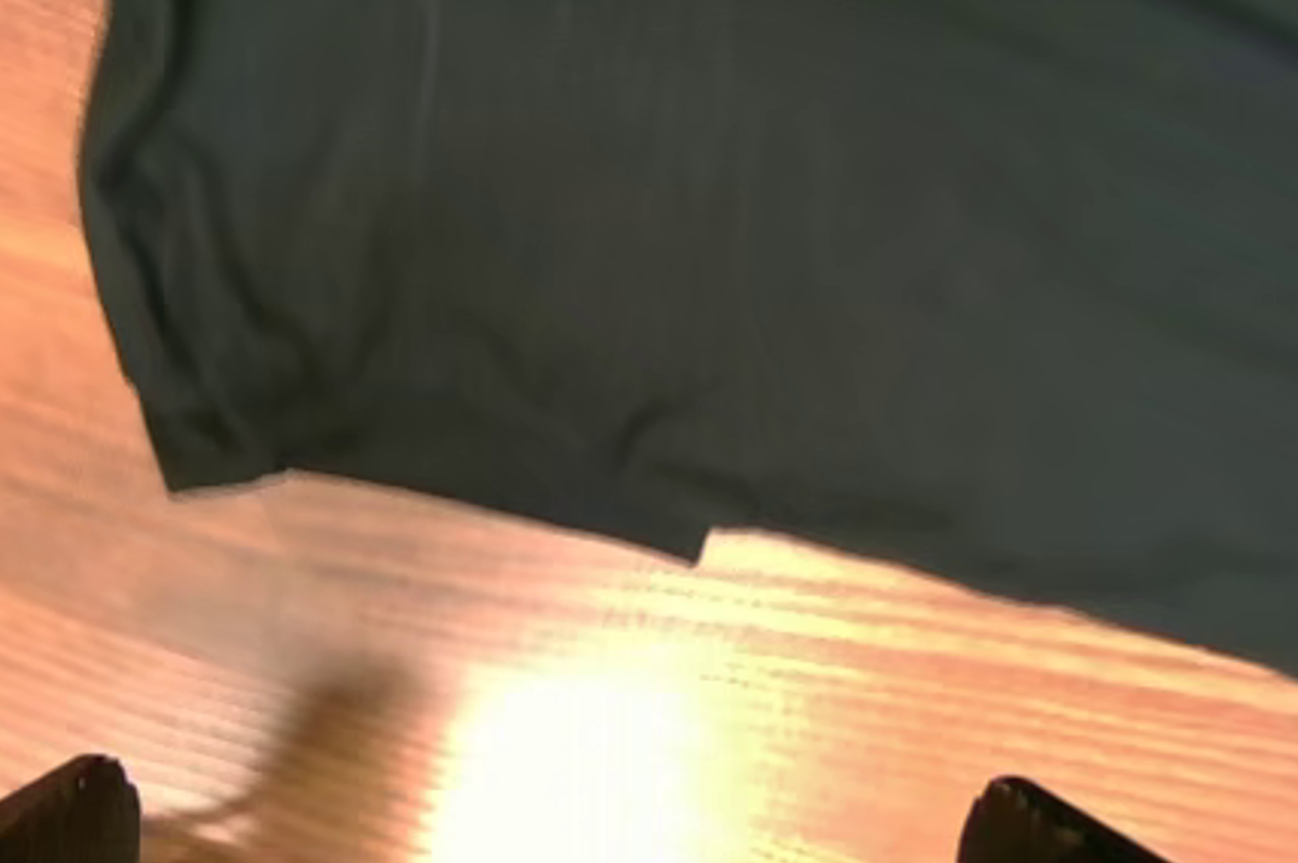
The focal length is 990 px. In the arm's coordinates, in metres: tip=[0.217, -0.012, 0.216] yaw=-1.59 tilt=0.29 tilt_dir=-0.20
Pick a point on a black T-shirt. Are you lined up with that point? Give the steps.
Black T-shirt: pixel (940, 244)
Going straight down, the gripper lands at: (517, 451)
Error right in the image ≈ 0.134 m
Error up in the image ≈ 0.069 m
Image right, in the arm's axes = (cos(yaw), sin(yaw)) = (cos(-1.59), sin(-1.59)) = (-0.019, -1.000)
Image up, in the arm's axes = (-sin(yaw), cos(yaw)) = (1.000, -0.019)
Move = error right × image right + error up × image up = 0.134 × (-0.019, -1.000) + 0.069 × (1.000, -0.019) = (0.066, -0.135) m
New position = tip + move = (0.217, -0.012) + (0.066, -0.135) = (0.283, -0.147) m
Distance to move = √(0.066² + (-0.135)²) = 0.150 m
Lined up (within 0.02 m)? 0.150 ≥ 0.02, so no
